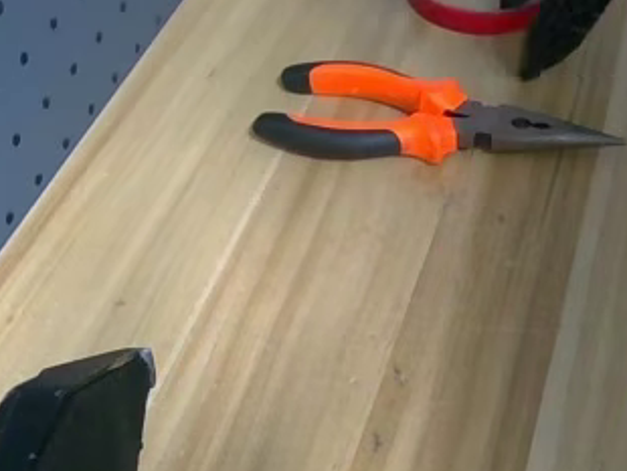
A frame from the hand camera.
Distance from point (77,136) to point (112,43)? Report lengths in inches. About 2.0 inches
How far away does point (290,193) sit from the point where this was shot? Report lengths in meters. About 0.358 meters
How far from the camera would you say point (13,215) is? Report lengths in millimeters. About 354 millimeters
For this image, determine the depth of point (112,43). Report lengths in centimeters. About 40.1 centimeters
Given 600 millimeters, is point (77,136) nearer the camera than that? Yep
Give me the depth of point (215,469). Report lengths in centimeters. About 27.4 centimeters
